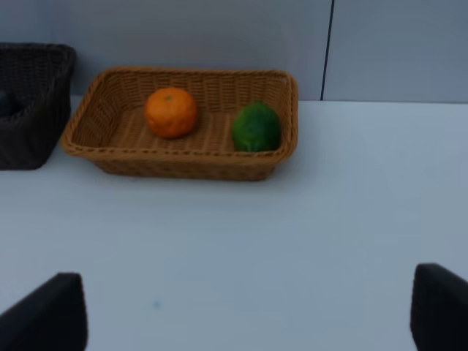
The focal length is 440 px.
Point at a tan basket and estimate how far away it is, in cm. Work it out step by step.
Location: (183, 164)
Edge pixels: (69, 121), (298, 126)
Apparent size = √((298 - 69)² + (126 - 121)²) = 229 px
Actual size ≈ 29.6 cm
Distance = focal length · actual size / apparent size = 440 · 29.6 / 229 = 56.9 cm
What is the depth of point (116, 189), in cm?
57.6
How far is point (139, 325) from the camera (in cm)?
43.6
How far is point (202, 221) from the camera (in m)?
0.529
